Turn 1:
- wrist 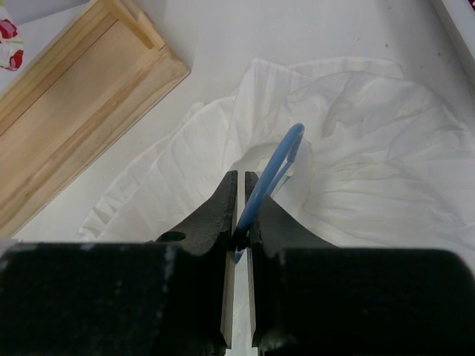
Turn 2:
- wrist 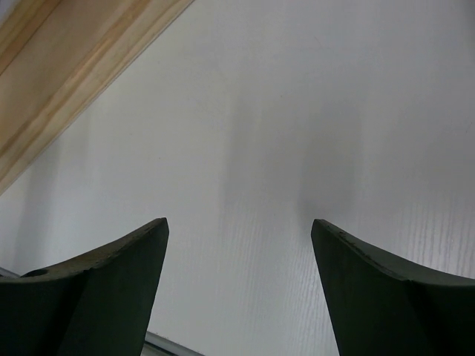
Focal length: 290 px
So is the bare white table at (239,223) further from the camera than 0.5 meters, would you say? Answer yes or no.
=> no
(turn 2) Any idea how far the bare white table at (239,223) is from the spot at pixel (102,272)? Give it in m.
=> 0.279 meters
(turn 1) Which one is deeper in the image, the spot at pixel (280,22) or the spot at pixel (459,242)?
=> the spot at pixel (280,22)
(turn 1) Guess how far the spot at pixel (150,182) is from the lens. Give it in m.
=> 0.432 meters
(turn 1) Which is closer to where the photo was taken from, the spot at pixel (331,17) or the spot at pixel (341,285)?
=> the spot at pixel (341,285)
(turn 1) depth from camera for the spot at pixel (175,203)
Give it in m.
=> 0.413 meters
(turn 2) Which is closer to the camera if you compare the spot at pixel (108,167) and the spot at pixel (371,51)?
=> the spot at pixel (371,51)
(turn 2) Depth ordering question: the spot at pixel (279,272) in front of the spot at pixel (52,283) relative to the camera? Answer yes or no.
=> no
